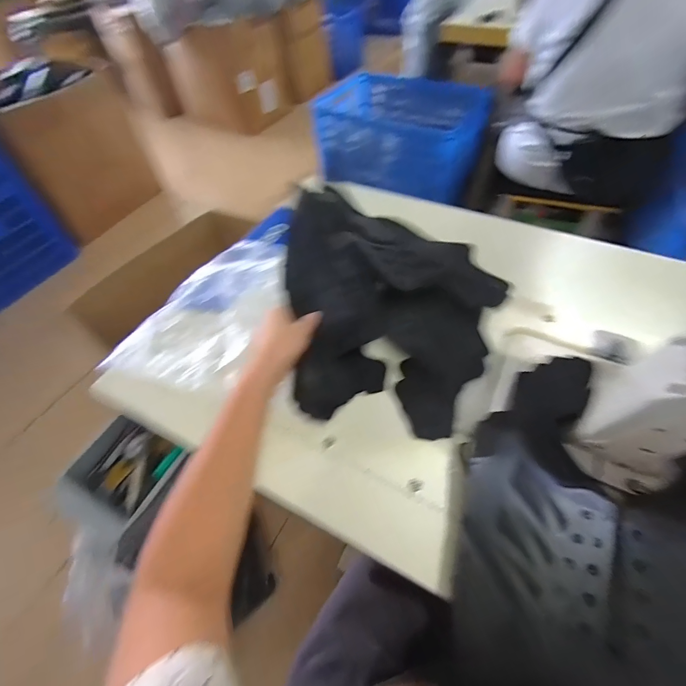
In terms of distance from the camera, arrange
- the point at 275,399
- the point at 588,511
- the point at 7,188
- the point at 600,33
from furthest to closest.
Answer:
the point at 7,188 > the point at 600,33 > the point at 275,399 > the point at 588,511

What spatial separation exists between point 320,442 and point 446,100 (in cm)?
167.2

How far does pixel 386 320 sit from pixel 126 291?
2.630ft

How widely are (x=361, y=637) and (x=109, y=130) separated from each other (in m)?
2.506

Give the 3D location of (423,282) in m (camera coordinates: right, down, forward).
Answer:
(0.109, -0.082, 0.477)

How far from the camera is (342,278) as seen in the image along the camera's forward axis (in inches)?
19.56

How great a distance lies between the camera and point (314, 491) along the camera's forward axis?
1.173 ft

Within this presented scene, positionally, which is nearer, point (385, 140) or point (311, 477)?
point (311, 477)

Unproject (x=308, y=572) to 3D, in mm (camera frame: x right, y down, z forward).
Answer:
(-97, 653, 1006)

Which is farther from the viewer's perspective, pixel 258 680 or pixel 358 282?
pixel 258 680

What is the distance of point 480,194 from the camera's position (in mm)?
1665

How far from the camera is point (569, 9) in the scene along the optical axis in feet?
2.611

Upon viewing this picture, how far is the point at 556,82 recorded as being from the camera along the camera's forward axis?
0.920m

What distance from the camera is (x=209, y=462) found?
0.976 ft

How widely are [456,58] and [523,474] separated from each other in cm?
167.7

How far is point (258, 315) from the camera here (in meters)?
0.482

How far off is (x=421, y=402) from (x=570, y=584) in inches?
7.82

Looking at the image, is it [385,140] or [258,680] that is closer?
[258,680]

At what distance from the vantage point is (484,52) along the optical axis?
1.319 metres

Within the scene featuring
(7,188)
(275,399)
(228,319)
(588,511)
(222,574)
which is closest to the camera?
(222,574)

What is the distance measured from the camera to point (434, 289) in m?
0.467

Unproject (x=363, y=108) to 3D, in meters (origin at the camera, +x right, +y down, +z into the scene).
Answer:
(0.093, -1.053, 1.589)

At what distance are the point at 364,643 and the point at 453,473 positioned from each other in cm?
22.0
